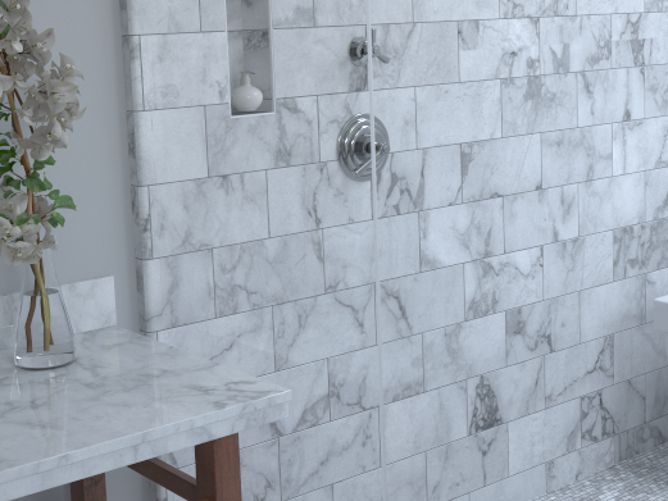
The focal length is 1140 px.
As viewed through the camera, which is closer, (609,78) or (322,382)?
(322,382)

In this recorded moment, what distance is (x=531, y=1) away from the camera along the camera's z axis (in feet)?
16.5

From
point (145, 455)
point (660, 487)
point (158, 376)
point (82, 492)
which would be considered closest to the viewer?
point (145, 455)

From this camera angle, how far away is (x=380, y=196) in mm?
4663

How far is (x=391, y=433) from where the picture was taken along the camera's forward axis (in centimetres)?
436

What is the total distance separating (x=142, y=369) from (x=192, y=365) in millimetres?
94

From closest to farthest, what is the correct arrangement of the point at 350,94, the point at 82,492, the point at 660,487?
the point at 82,492 → the point at 660,487 → the point at 350,94

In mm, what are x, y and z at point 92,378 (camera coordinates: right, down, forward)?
(-442, 235, 2084)

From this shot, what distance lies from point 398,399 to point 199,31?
77.3 inches

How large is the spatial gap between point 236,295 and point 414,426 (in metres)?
0.92

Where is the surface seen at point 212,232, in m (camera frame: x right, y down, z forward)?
(-0.52, -0.08, 4.86)

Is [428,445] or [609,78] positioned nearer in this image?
[428,445]

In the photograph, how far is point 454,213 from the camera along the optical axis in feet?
15.2

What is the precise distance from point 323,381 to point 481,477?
688 millimetres

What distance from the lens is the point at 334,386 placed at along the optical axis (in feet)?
14.6

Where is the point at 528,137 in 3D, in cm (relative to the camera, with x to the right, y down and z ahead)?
(82, -48, 481)

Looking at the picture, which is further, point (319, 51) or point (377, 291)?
point (319, 51)

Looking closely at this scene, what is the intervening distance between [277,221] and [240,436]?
0.89 metres

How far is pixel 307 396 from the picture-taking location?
4471 millimetres

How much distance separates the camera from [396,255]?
4.57 metres

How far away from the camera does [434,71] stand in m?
4.87

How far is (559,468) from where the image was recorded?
175 inches

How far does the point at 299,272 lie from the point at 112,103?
2.29 m
